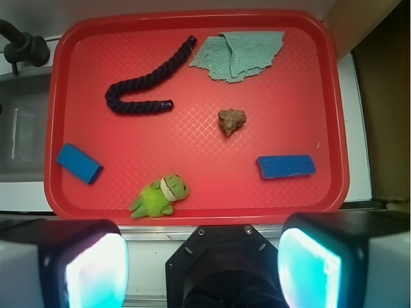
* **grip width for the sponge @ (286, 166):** 0.029 m
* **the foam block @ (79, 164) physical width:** 0.033 m
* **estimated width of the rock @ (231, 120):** 0.036 m
